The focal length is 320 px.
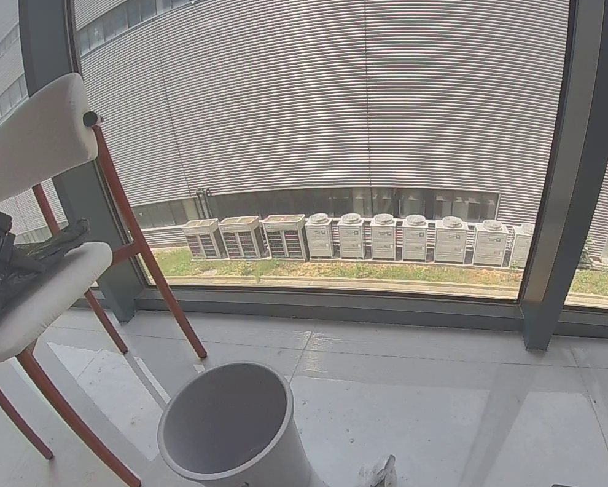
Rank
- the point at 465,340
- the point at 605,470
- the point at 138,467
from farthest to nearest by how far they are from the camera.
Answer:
1. the point at 465,340
2. the point at 138,467
3. the point at 605,470

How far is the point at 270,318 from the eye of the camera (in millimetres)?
1032

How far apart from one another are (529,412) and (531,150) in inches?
25.02

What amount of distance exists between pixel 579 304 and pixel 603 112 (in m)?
0.58

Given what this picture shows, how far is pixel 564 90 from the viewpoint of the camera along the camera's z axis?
558mm

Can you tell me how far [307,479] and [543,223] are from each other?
0.81 metres

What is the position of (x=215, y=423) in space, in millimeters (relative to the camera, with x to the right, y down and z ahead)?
(-185, 321, 547)

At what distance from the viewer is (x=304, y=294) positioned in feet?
3.34

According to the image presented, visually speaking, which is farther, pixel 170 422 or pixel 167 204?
pixel 167 204

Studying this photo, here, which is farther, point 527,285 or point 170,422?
point 527,285

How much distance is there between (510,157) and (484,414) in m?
0.62

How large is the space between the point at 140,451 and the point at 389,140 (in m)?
0.97

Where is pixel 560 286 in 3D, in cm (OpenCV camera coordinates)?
(60.3, 7.1, 59.6)

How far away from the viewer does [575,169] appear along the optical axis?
51.5cm

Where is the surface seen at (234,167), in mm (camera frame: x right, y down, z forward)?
(-200, -217, 954)

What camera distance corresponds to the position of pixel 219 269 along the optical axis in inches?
43.77

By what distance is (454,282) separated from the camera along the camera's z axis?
2.747ft

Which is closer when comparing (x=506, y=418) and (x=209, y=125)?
(x=506, y=418)

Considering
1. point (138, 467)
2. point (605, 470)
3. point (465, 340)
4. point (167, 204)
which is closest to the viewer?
point (605, 470)

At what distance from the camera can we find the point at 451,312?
806 millimetres

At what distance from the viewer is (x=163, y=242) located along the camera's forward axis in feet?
3.81

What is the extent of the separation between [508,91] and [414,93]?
8.51 inches

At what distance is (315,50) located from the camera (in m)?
0.76
